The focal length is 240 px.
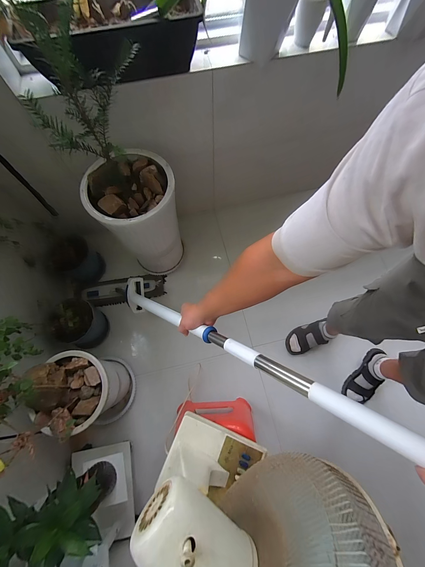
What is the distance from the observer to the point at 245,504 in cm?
41.6

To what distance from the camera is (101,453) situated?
2.941ft

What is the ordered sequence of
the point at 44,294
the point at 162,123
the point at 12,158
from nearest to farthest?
the point at 12,158 → the point at 162,123 → the point at 44,294

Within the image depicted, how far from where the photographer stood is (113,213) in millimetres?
757

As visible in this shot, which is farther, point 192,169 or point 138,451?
point 192,169

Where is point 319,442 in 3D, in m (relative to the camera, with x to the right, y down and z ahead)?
(0.436, 0.649, 0.960)

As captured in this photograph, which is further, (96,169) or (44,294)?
(44,294)

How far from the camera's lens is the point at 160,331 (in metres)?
1.137

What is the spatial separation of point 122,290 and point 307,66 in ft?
3.739

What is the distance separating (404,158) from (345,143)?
1.124 m

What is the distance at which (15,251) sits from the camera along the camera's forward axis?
35.79 inches

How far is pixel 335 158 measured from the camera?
1.167 m

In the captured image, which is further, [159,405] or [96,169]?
[159,405]

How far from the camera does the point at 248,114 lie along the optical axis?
3.034 feet

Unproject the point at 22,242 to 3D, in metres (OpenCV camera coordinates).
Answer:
(-0.705, -0.154, 0.875)

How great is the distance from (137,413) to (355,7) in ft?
5.105

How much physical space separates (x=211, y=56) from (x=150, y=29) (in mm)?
241

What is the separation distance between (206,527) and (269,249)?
401 millimetres

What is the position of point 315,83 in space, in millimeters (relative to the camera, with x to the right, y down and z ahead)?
(361, -704, 827)

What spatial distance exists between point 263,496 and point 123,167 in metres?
0.947

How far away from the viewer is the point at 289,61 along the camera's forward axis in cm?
74.0

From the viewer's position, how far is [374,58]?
2.521 ft

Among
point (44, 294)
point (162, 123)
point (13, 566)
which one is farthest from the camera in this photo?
point (44, 294)
